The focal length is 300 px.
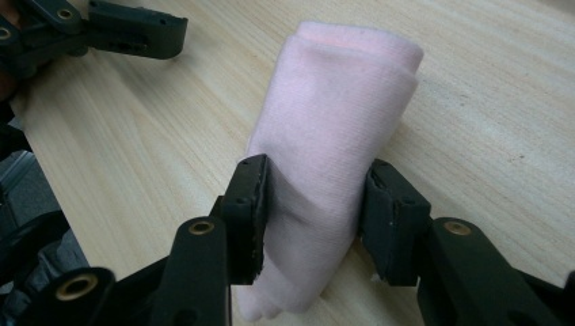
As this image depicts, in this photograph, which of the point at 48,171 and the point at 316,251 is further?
the point at 48,171

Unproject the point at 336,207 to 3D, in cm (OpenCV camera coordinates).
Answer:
(1.4, 1.2, 8.3)

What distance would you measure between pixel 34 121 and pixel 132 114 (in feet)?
0.265

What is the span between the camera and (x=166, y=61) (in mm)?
162

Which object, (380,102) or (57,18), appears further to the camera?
(57,18)

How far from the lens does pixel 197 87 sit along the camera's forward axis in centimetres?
15.0

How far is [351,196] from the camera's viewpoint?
0.083 m

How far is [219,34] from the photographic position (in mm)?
154

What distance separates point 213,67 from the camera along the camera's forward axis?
15.0 cm

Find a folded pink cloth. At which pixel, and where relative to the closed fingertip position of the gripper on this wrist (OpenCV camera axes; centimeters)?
(339, 107), offset (0.5, -2.1, -3.3)

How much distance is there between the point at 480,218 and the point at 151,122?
6.01 inches

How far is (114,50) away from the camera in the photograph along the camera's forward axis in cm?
14.3

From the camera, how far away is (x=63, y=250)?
22.5 cm

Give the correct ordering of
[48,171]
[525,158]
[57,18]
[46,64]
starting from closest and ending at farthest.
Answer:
1. [525,158]
2. [57,18]
3. [48,171]
4. [46,64]

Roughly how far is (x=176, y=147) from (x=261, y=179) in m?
0.079

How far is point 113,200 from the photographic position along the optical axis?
0.151 meters

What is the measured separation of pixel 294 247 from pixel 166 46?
119 mm

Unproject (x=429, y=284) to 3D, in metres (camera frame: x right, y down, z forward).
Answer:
(0.031, 0.026, 0.064)
